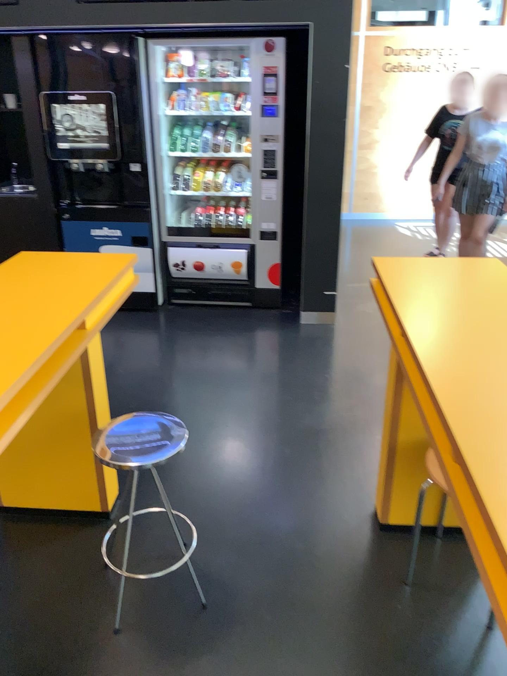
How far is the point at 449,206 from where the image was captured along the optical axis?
430 centimetres

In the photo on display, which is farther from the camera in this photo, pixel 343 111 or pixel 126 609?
pixel 343 111

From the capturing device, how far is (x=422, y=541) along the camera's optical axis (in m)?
2.06

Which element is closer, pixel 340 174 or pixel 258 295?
pixel 340 174

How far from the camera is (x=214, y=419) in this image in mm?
2840

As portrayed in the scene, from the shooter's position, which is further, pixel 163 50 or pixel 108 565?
pixel 163 50

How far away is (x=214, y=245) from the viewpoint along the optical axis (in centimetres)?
409

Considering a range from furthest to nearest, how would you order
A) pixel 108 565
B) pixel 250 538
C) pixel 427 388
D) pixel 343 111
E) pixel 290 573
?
pixel 343 111
pixel 250 538
pixel 290 573
pixel 108 565
pixel 427 388

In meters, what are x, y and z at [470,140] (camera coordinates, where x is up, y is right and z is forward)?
(1.37, 1.57, 4.05)

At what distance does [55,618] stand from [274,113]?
315cm

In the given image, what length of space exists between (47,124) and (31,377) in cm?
276

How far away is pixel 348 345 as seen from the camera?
3662mm

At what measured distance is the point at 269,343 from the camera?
369 cm

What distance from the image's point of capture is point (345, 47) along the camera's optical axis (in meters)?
3.32

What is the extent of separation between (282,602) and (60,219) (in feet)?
10.3

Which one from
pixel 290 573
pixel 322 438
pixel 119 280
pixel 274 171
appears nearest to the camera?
pixel 290 573

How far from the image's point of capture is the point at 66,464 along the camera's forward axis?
211cm

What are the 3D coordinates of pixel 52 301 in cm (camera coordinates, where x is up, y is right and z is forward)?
(10, -66, 187)

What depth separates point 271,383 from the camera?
3.20 metres

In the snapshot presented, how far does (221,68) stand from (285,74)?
0.43m

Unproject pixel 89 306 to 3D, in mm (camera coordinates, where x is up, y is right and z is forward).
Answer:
(86, -574, 1987)

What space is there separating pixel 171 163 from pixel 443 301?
277 cm

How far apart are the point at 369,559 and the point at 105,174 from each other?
3.11 metres
